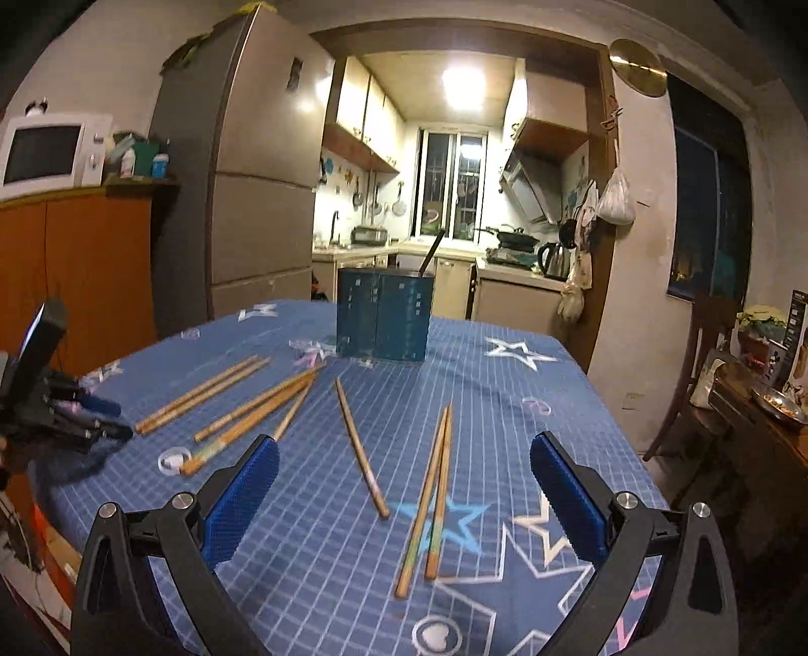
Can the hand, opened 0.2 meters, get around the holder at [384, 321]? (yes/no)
Yes
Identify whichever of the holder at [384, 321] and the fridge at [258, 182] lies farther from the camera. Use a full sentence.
Ranking the holder at [384, 321] and the fridge at [258, 182] by depth, the farther comes out as the fridge.
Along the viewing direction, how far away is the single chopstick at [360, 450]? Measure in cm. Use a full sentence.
In camera coordinates, the single chopstick at [360, 450] has a depth of 27.0 centimeters.
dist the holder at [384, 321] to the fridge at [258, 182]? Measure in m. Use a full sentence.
The direct distance between the holder at [384, 321] and the fridge at [258, 182] works out to 0.784 meters.
